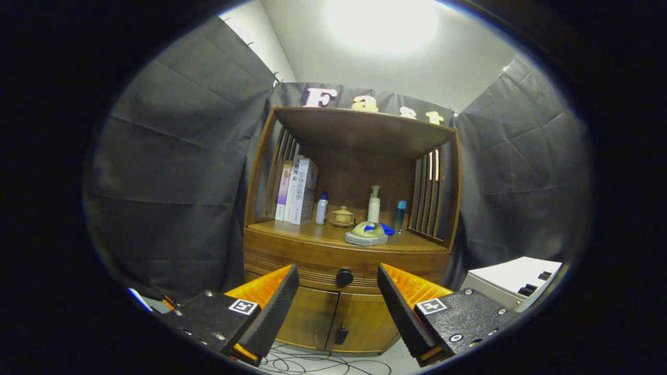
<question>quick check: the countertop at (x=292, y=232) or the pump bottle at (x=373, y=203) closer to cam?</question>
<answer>The countertop.</answer>
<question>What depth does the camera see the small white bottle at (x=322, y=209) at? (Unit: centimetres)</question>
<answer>62.5 cm.</answer>
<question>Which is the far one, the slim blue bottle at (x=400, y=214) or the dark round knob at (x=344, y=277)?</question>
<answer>The slim blue bottle.</answer>
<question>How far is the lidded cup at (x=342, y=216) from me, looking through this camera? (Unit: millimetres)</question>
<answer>622 mm.</answer>
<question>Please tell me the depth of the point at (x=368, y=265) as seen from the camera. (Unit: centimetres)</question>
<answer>36.5 cm.</answer>
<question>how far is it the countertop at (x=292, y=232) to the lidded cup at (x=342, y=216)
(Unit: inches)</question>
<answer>9.1 in.</answer>
